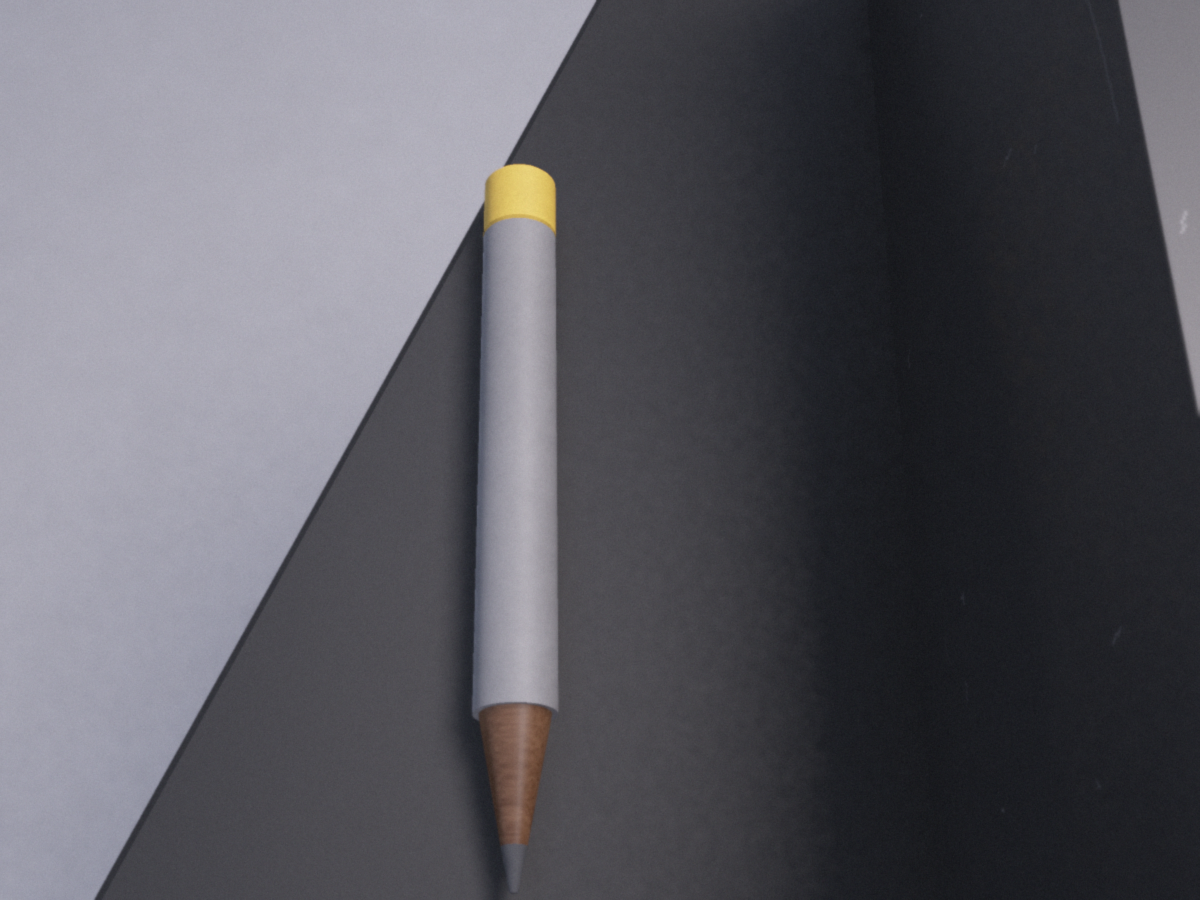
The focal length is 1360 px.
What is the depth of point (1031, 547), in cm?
19.0
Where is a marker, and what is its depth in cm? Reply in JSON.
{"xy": [517, 501], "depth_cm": 24.8}
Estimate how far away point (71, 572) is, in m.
1.03
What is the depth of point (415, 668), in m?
0.25
